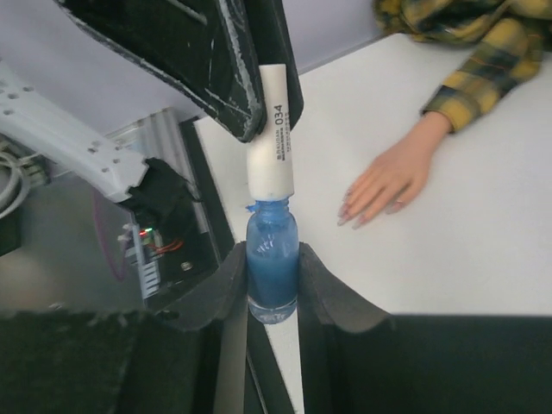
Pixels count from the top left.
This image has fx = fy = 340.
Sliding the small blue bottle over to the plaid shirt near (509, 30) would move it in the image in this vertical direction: up.
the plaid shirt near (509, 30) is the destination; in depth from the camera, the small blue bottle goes farther
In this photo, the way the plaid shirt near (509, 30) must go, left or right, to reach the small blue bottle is left.
